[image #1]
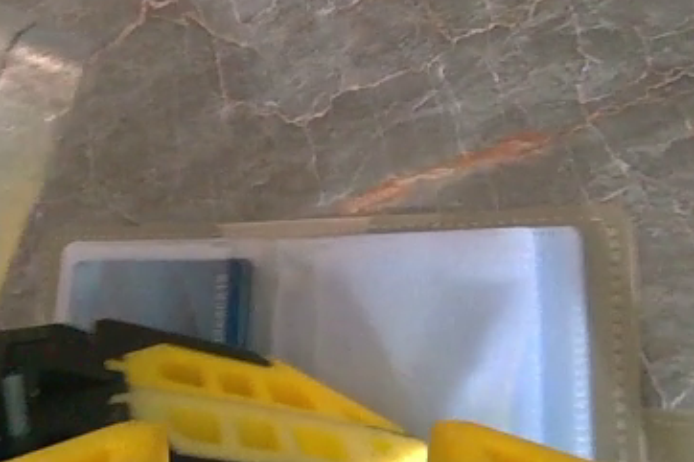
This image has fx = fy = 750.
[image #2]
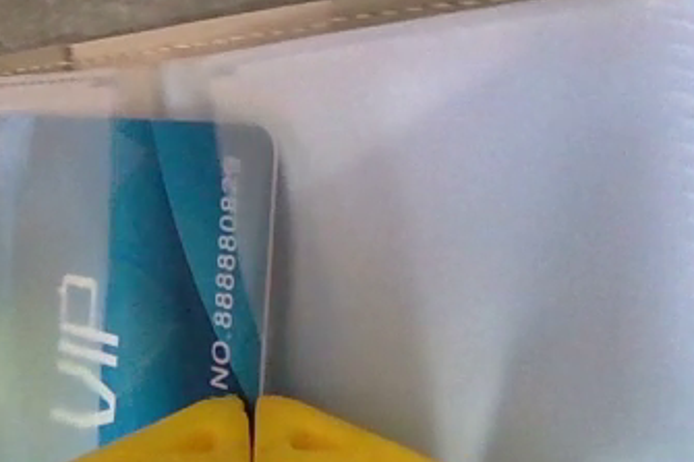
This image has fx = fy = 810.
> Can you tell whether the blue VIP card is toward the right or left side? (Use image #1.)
left
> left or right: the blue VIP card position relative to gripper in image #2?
left
